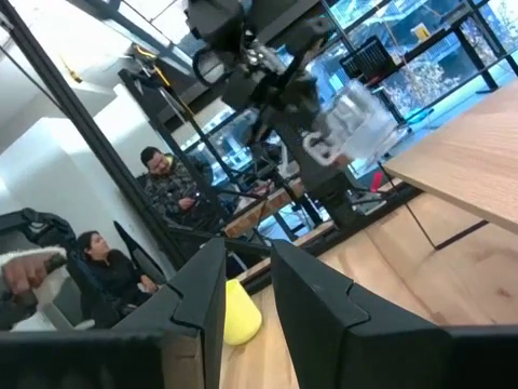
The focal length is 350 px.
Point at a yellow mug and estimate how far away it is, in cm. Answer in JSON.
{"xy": [242, 312], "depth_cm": 61.6}
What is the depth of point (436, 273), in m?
0.45
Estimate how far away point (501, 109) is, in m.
0.38
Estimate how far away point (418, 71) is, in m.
3.60
